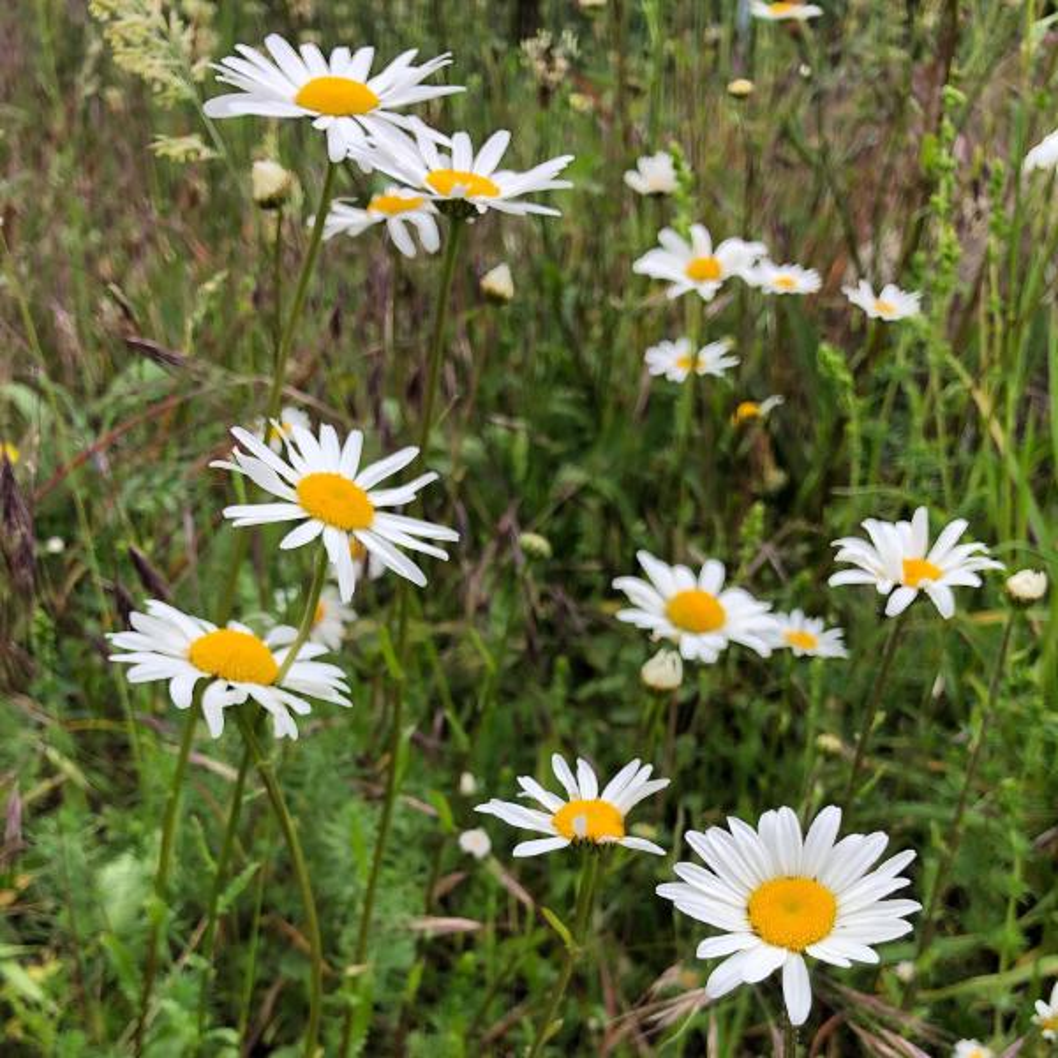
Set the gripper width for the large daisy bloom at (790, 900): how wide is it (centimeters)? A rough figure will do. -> 4 cm.
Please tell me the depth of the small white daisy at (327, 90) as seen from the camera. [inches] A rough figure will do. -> 16 in.
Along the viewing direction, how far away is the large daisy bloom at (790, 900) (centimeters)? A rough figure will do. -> 36 cm.
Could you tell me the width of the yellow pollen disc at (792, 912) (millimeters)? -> 15 mm.
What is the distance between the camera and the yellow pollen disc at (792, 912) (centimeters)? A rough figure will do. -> 36 cm.
